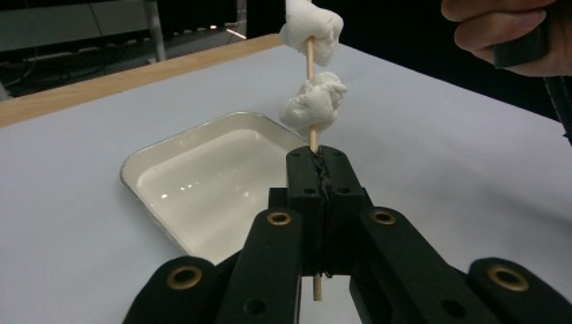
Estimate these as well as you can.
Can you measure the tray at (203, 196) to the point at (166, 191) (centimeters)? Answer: 3.1 cm.
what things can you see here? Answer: skewer with white fluffy pieces, tray, black gripper, table, hand
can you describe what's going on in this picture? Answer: a black gripper is holding a wooden skewer with two soft white pieces on it over a white table, with a shallow tray behind it and a person's hand at the upper right.
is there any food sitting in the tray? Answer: no, it's empty
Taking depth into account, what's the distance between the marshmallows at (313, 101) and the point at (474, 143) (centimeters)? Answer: 30.2 cm.
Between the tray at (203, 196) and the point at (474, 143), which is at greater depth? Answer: The point at (474, 143).
